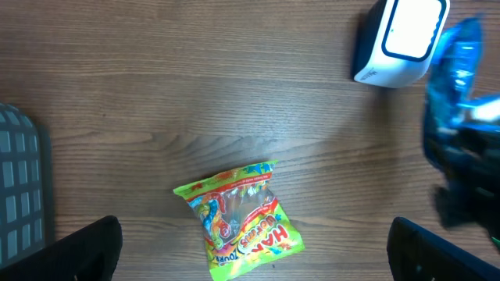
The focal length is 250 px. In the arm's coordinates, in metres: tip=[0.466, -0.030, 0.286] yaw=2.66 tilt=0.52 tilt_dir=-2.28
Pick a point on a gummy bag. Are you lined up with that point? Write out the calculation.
Gummy bag: pixel (252, 237)
Spot straight below the gripper: (226, 175)
Offset right in the picture ~ 0.038 m
Offset up in the picture ~ -0.088 m
Picture right, in the arm's axes = (cos(yaw), sin(yaw)) = (cos(2.66), sin(2.66)) = (-0.886, 0.463)
Picture up, in the arm's axes = (-sin(yaw), cos(yaw)) = (-0.463, -0.886)
Move = offset right * picture right + offset up * picture up = 0.038 * (-0.886, 0.463) + (-0.088) * (-0.463, -0.886) = (0.007, 0.096) m
Target = tip + move = (0.466, -0.030) + (0.007, 0.096) = (0.473, 0.066) m
Length of the move = sqrt(0.007**2 + 0.096**2) = 0.096 m
Lined up (within 0.02 m)? 0.096 >= 0.02, so no
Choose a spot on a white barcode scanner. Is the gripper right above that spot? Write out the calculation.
White barcode scanner: pixel (400, 30)
Spot straight below the gripper: (226, 175)
Offset right in the picture ~ 0.231 m
Offset up in the picture ~ 0.197 m
Picture right, in the arm's axes = (cos(yaw), sin(yaw)) = (cos(2.66), sin(2.66)) = (-0.886, 0.463)
Picture up, in the arm's axes = (-sin(yaw), cos(yaw)) = (-0.463, -0.886)
Move = offset right * picture right + offset up * picture up = 0.231 * (-0.886, 0.463) + 0.197 * (-0.463, -0.886) = (-0.296, -0.068) m
Target = tip + move = (0.466, -0.030) + (-0.296, -0.068) = (0.170, -0.098) m
Length of the move = sqrt((-0.296)**2 + (-0.068)**2) = 0.304 m
Lined up (within 0.02 m)? 0.304 >= 0.02, so no
